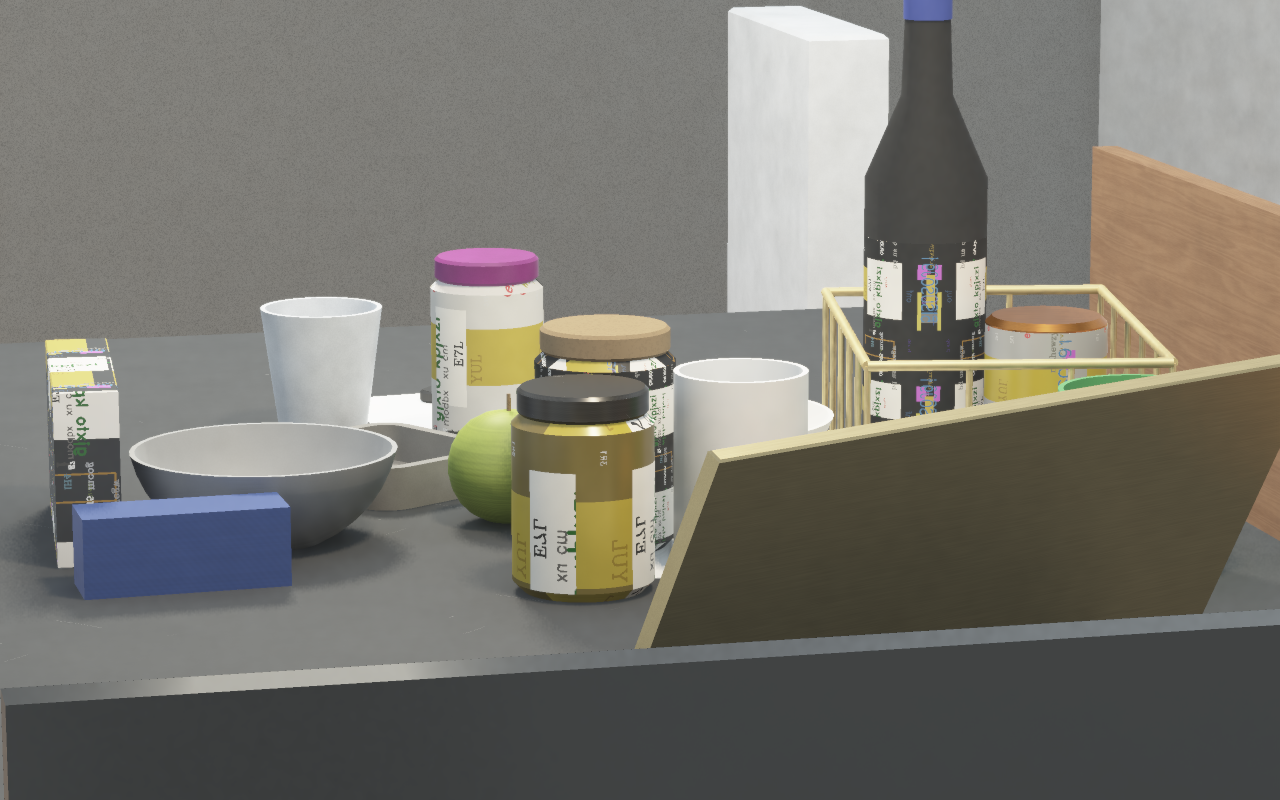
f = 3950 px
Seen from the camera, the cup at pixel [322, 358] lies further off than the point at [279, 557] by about 0.36 metres.
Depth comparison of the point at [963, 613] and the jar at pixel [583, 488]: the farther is the jar at pixel [583, 488].
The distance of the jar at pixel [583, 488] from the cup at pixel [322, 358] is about 0.45 metres.
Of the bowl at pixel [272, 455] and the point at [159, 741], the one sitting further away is the bowl at pixel [272, 455].
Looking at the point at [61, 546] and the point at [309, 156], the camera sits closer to the point at [61, 546].
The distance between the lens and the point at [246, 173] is 5.63 metres.
